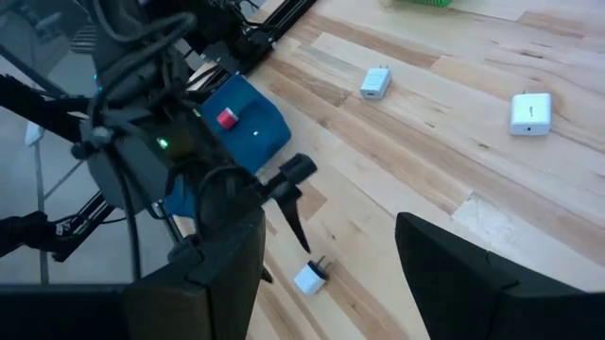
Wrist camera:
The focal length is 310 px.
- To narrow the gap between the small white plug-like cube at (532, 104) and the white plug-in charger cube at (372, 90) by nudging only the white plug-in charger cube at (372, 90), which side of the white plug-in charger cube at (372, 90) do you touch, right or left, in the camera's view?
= left
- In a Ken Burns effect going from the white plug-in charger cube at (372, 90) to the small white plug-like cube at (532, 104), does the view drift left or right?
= right
